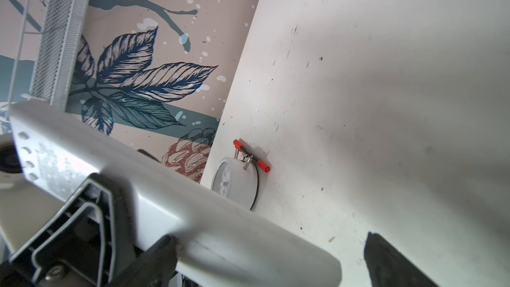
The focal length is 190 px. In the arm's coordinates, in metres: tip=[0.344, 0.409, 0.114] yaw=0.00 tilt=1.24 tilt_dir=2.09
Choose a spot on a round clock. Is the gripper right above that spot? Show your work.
Round clock: at (235, 184)
Where the gripper would land: (269, 243)
Offset right in the image ≈ -0.170 m
Offset up in the image ≈ 0.072 m
Image right, in the arm's axes = (cos(yaw), sin(yaw)) = (cos(0.00), sin(0.00)) = (1.000, 0.000)
Image up, in the arm's axes = (-sin(yaw), cos(yaw)) = (0.000, 1.000)
Move = offset right * image right + offset up * image up = -0.170 * (1.000, 0.000) + 0.072 * (0.000, 1.000) = (-0.170, 0.072) m
Target = tip + move = (0.344, 0.409) + (-0.170, 0.072) = (0.174, 0.481) m
Length of the move = sqrt((-0.170)^2 + 0.072^2) = 0.185 m
Lined up (within 0.02 m)? 0.185 >= 0.02, so no
